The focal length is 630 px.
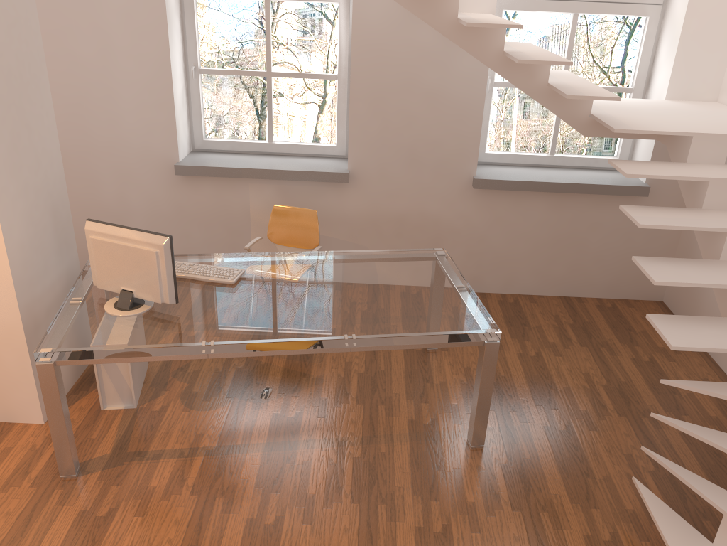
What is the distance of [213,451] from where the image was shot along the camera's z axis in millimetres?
3415

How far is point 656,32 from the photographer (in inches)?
185

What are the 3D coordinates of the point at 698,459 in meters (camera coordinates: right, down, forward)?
(1.86, 1.04, 3.51)

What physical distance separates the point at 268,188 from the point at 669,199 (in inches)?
123

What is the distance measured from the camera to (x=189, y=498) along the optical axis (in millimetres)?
3107

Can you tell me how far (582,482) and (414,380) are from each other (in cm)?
120

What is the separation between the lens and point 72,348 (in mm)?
2918

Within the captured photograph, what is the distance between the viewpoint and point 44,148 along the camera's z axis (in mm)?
3422

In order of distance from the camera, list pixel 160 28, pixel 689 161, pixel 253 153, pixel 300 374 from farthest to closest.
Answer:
pixel 253 153
pixel 160 28
pixel 300 374
pixel 689 161

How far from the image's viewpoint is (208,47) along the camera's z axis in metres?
6.50

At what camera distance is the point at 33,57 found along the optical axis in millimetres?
3274

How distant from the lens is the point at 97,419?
362 centimetres

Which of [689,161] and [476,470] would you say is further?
[689,161]

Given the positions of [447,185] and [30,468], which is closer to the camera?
[30,468]

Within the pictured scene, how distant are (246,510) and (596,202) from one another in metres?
3.48

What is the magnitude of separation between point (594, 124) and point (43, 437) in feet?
12.3

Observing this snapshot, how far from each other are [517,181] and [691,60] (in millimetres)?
1451

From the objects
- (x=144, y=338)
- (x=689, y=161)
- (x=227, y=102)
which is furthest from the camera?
(x=227, y=102)

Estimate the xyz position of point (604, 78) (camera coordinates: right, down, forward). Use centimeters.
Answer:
(250, -202, 654)

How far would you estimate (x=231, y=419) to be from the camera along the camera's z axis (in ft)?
12.0

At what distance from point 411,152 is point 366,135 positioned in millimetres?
364

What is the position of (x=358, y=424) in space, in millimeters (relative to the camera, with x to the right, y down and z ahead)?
(-31, 879, 3669)

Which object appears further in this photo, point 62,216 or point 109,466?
point 62,216
